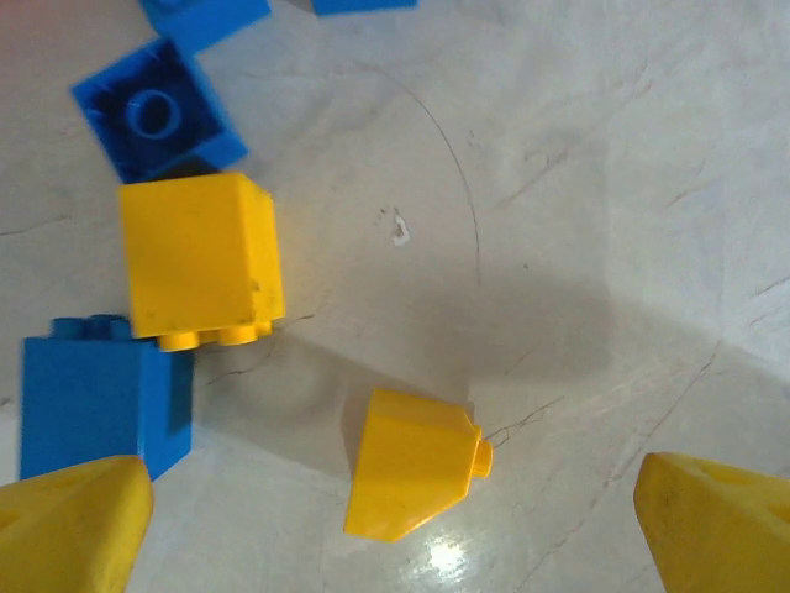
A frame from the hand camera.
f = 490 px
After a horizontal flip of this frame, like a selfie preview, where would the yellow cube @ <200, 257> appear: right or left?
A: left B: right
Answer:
B
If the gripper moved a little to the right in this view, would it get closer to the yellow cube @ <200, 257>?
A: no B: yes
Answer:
A
